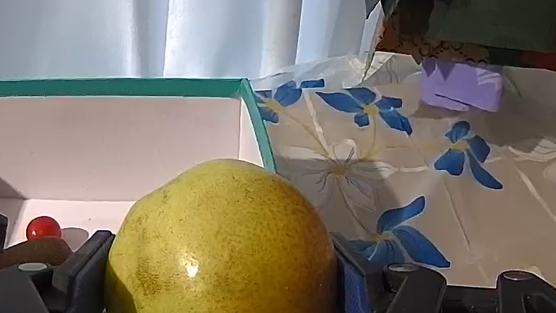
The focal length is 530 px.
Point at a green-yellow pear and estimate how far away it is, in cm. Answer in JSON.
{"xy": [219, 282], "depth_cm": 9.8}
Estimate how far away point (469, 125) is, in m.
0.508
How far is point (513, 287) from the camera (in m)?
0.080
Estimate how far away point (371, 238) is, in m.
0.380
